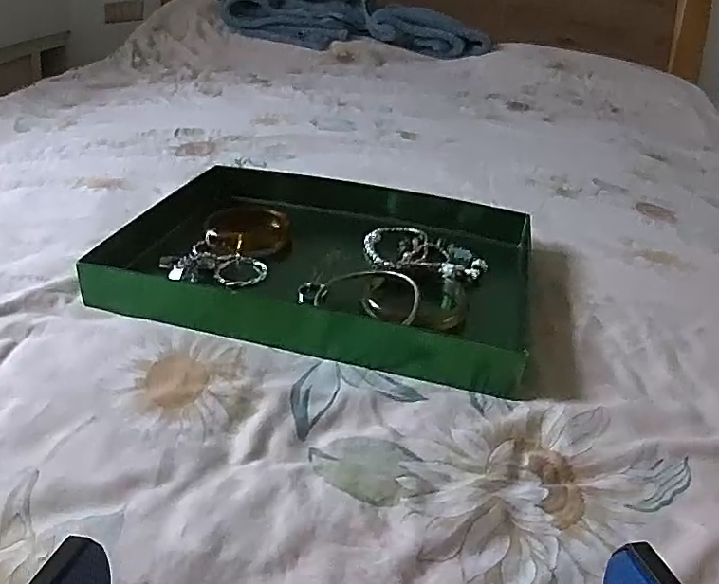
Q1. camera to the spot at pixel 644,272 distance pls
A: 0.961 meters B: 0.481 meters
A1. B

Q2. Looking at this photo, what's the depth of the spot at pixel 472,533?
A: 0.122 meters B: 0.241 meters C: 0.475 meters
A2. B

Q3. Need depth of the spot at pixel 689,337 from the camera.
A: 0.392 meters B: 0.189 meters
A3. A

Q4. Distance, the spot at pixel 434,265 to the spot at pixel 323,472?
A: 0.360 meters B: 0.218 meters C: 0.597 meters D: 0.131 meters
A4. B

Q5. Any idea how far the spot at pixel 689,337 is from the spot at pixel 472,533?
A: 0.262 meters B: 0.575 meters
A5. A

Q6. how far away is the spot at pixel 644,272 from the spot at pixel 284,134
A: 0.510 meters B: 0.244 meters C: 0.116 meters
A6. A

